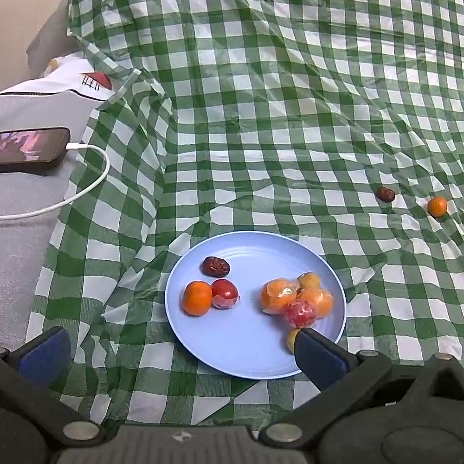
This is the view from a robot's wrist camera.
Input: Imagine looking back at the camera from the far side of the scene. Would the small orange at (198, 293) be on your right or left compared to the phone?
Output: left
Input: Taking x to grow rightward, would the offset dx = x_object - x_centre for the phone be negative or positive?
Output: negative
